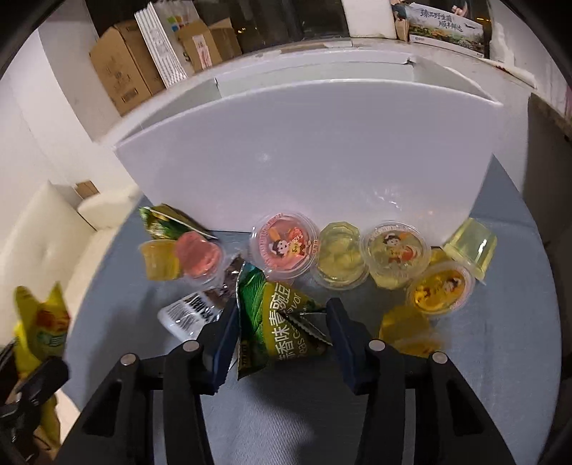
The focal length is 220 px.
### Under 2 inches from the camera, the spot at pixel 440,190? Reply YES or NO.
NO.

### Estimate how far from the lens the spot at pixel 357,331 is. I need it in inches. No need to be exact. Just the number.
3

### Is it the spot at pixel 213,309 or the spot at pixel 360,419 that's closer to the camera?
spot at pixel 360,419

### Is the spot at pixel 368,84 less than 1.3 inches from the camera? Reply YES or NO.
NO.

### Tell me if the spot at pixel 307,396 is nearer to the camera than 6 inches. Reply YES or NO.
YES.

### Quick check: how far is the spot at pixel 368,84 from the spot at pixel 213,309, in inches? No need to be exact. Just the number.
6

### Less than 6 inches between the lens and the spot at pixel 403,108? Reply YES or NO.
YES.

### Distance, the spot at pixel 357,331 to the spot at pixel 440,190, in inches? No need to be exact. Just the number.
4

